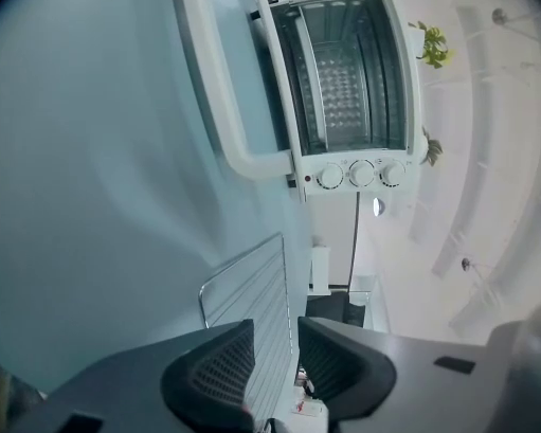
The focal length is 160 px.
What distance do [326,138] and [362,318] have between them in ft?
4.487

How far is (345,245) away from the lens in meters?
0.887

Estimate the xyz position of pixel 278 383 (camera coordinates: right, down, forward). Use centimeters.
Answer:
(1.5, 32.3, 21.1)

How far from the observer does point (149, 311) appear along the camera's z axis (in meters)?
0.060

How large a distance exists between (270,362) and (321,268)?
2.584ft

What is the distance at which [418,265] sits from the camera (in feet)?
9.894

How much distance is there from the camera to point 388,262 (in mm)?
3579

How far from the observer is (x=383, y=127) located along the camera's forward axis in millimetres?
303

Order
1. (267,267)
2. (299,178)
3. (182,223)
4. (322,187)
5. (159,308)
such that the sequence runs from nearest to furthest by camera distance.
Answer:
1. (159,308)
2. (182,223)
3. (299,178)
4. (267,267)
5. (322,187)

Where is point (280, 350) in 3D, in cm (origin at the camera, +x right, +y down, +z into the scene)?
(1.7, 25.0, 23.6)

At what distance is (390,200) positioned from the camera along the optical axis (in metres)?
4.265

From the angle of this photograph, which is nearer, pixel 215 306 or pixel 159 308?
pixel 159 308

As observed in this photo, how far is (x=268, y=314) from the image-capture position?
20.2 centimetres

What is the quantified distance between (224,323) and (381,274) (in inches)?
178.87

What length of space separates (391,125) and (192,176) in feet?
1.272

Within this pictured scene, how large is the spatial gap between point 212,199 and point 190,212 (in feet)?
0.082

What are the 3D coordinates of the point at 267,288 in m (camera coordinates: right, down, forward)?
(-0.005, 0.100, 0.208)

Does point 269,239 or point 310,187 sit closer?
point 269,239

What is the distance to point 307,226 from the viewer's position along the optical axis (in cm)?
68.5

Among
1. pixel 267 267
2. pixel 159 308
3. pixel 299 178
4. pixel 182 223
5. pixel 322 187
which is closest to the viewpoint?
pixel 159 308

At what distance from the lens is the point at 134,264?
0.059 metres

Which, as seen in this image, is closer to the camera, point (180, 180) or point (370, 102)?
point (180, 180)
